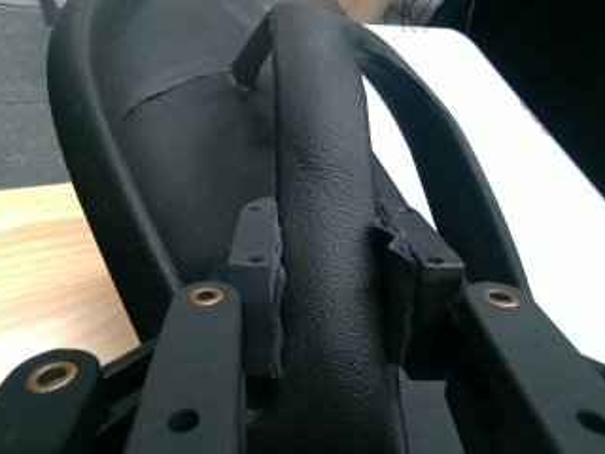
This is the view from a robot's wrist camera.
### how far apart the spot at (460, 400) and the spot at (212, 333)
(in centimetres)
4.6 cm

### Please tell me whether the spot at (449, 72) or the spot at (0, 294) is farther from the camera.
the spot at (449, 72)

### The spot at (460, 400) — depth in centimetres?
7.4 cm

### From this vantage point, how far off is the spot at (19, 195) in centimetres?
31.0 cm

### Distance of the spot at (0, 294) relative to the spot at (358, 360) in centimetres?
29.0 cm

### how far away is the spot at (129, 371) from the camera in this shot
(in centimetres)
6.8 cm

